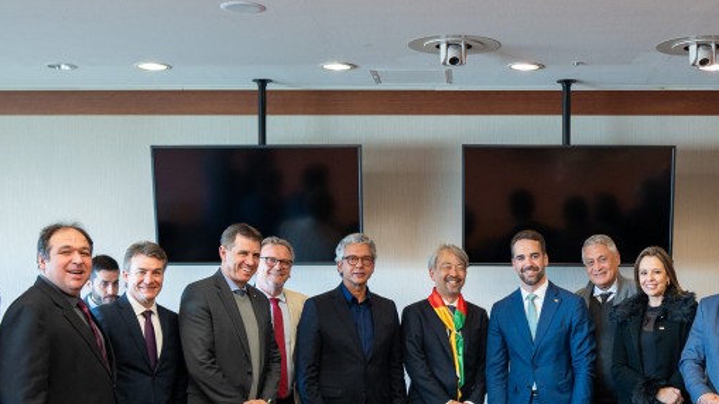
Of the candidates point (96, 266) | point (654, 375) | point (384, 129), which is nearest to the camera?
point (654, 375)

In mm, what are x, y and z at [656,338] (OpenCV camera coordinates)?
(1464, 673, 4752)

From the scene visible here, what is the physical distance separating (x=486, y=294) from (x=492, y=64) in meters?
1.86

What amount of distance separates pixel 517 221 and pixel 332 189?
1232 millimetres

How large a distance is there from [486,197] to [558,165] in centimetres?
51

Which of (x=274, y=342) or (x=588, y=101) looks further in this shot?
(x=588, y=101)

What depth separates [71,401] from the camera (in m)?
4.22

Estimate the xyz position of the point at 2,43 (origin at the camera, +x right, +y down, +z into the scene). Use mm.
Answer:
(-1922, -857, 5611)

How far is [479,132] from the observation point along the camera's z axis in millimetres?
7069

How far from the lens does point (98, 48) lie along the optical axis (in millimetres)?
5733

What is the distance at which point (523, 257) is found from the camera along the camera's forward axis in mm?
5148

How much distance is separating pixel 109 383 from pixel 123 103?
133 inches

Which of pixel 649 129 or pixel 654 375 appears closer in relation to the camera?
pixel 654 375

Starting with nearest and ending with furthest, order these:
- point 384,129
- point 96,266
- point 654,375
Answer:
point 654,375
point 96,266
point 384,129

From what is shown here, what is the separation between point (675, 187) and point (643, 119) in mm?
536

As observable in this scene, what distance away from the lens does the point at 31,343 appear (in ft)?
13.4

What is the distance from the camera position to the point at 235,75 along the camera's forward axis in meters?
6.50

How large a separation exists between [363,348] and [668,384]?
156 cm

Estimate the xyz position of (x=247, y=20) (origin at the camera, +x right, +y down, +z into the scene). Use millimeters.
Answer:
(-536, -882, 4928)

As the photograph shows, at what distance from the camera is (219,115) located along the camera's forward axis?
7238 millimetres

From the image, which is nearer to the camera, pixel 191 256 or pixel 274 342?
pixel 274 342

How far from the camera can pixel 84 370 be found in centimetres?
425

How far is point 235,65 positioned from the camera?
6141 mm
